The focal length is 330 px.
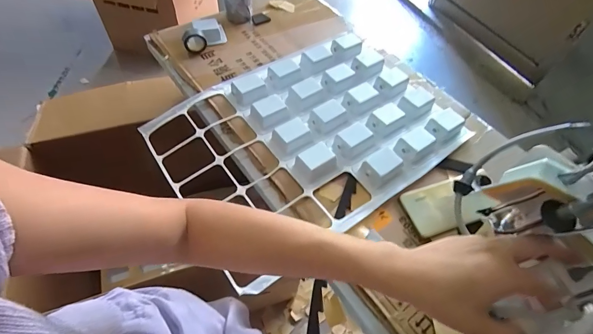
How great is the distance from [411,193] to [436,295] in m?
0.259

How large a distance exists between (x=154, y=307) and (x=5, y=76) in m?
1.585

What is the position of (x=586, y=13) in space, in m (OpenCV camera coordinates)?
(0.980, -0.518, 1.108)

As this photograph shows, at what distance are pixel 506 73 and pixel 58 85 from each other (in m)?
1.973

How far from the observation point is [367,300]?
1.439 feet

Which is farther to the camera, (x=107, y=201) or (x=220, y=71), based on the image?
(x=220, y=71)

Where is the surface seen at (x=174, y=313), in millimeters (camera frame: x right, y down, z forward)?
(-156, 187, 421)

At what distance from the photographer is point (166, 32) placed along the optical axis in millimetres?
684

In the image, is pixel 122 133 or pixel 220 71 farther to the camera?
pixel 122 133

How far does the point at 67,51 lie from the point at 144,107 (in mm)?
840

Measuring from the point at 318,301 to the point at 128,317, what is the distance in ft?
0.780

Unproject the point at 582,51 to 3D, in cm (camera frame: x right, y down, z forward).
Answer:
(112.6, -45.3, 128.8)

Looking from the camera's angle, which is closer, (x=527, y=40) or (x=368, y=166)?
(x=368, y=166)

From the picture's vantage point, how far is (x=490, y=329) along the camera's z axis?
0.939ft

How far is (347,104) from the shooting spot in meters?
0.603

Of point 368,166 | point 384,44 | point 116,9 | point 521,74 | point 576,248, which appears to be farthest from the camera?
point 384,44

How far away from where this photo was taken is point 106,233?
25.7 centimetres

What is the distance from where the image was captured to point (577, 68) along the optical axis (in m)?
1.322

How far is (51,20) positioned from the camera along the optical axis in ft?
4.946

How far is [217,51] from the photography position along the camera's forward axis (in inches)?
27.35

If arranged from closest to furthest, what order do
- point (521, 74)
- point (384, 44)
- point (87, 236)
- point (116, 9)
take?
1. point (87, 236)
2. point (116, 9)
3. point (521, 74)
4. point (384, 44)

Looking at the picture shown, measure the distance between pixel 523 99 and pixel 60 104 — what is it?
1761 millimetres

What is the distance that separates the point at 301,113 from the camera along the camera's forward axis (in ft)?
1.968
